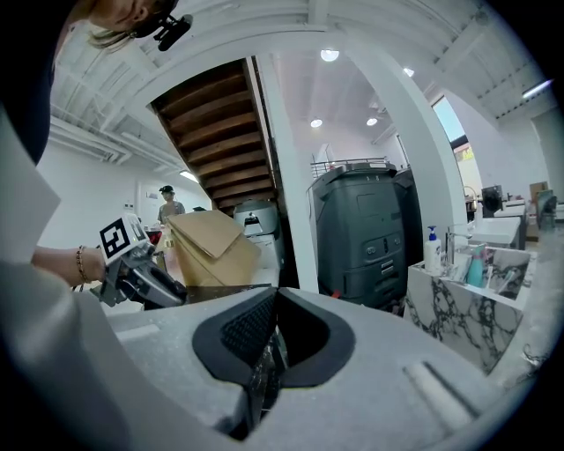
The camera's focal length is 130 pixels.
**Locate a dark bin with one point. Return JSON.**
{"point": [369, 229]}

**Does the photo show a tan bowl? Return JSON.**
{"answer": false}

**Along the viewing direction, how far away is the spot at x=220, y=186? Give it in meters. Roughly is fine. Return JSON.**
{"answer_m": 2.2}

